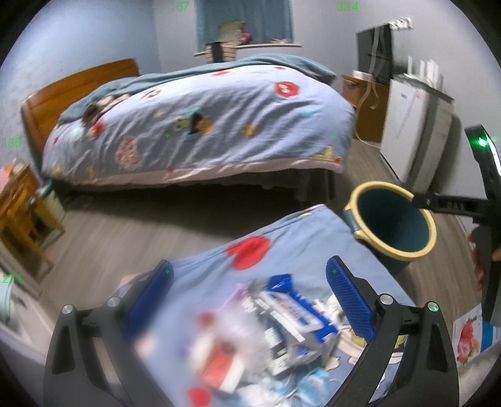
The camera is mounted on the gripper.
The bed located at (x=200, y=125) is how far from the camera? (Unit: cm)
57.0 centimetres
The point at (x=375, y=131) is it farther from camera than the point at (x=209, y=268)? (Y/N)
Y
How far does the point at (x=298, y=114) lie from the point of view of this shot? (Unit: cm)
45.0 centimetres
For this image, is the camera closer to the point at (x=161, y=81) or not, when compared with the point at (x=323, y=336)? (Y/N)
N
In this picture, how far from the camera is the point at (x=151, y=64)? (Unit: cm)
216.3 centimetres
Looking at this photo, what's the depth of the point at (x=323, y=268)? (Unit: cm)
33.5 centimetres
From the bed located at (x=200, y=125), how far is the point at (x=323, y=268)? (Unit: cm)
53.7 centimetres
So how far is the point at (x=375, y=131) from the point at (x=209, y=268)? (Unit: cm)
153.9 centimetres
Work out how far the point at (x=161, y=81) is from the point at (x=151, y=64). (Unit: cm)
243.4 centimetres
